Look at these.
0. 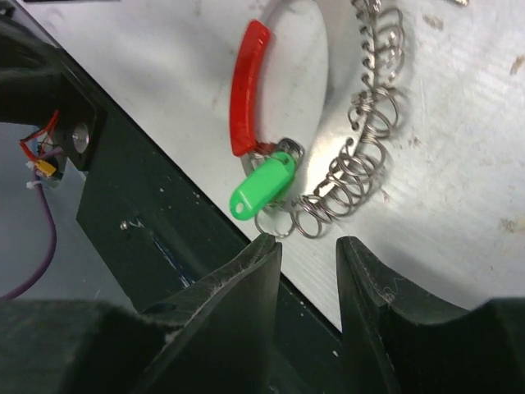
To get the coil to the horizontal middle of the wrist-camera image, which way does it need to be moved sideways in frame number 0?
left
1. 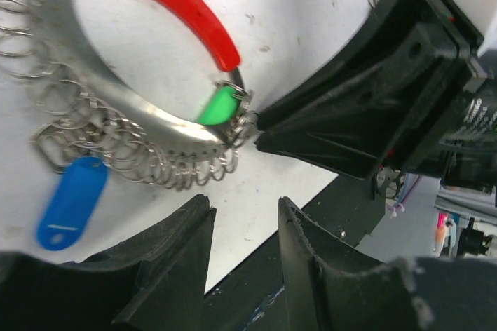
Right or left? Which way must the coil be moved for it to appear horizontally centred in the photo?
right
